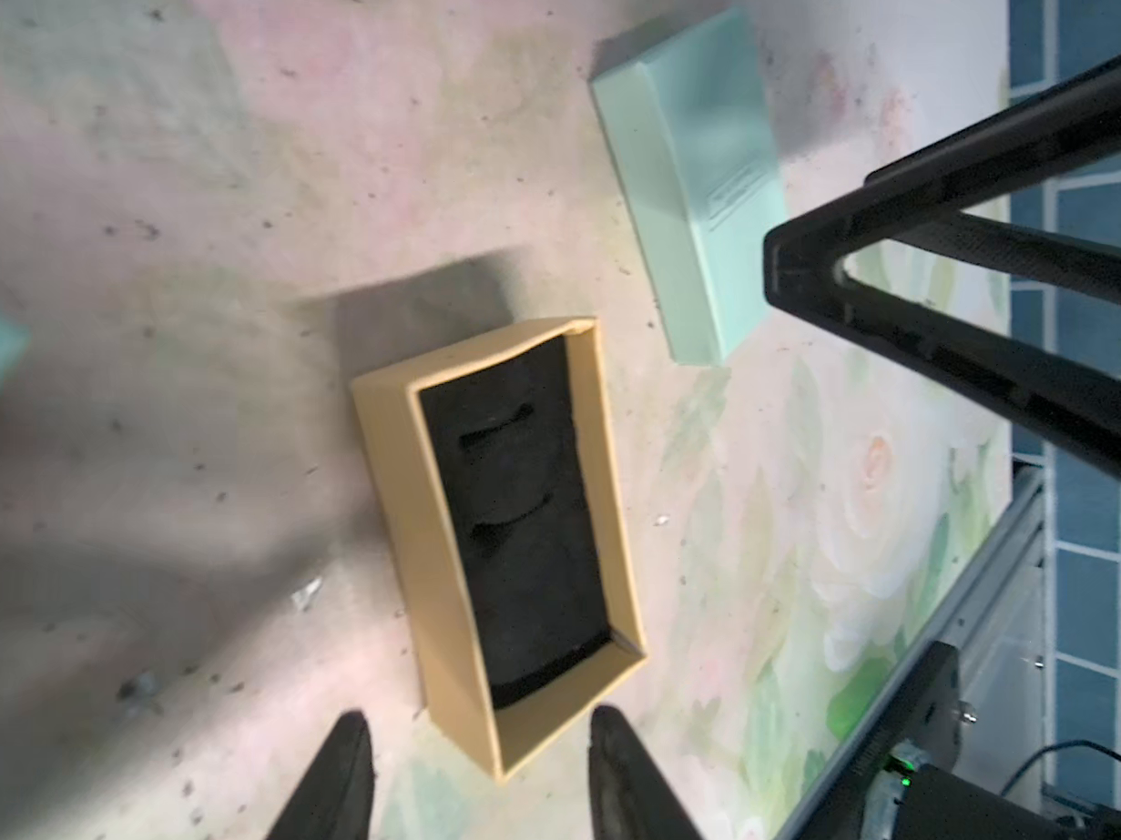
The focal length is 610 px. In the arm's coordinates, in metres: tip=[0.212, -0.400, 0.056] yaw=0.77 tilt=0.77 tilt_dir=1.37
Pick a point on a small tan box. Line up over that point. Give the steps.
Small tan box: at (484, 727)
Spot straight below the gripper: (363, 625)
Gap right in the picture ≈ 0.014 m
Gap up in the picture ≈ -0.015 m
Picture right, in the arm's axes = (cos(yaw), sin(yaw)) = (cos(0.77), sin(0.77)) = (0.718, 0.696)
Picture up, in the arm's axes = (-sin(yaw), cos(yaw)) = (-0.696, 0.718)
Move = gap right × picture right + gap up × picture up = 0.014 × (0.718, 0.696) + (-0.015) × (-0.696, 0.718) = (0.020, -0.001) m
Goal = tip + move = (0.212, -0.400) + (0.020, -0.001) = (0.232, -0.401) m
Distance to move = √(0.020² + (-0.001)²) = 0.02002 m
Lined up before the move (within 0.02 m)? 0.02002 ≥ 0.02, so no
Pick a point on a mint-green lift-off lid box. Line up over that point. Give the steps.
Mint-green lift-off lid box: at (677, 101)
Spot straight below the gripper: (363, 625)
Gap right in the picture ≈ 0.076 m
Gap up in the picture ≈ 0.109 m
Picture right, in the arm's axes = (cos(yaw), sin(yaw)) = (cos(0.77), sin(0.77)) = (0.718, 0.696)
Picture up, in the arm's axes = (-sin(yaw), cos(yaw)) = (-0.696, 0.718)
Move = gap right × picture right + gap up × picture up = 0.076 × (0.718, 0.696) + 0.109 × (-0.696, 0.718) = (-0.021, 0.131) m
Goal = tip + move = (0.212, -0.400) + (-0.021, 0.131) = (0.191, -0.269) m
Distance to move = √((-0.021)² + 0.131²) = 0.133 m
Lined up before the move (within 0.02 m)? 0.133 ≥ 0.02, so no
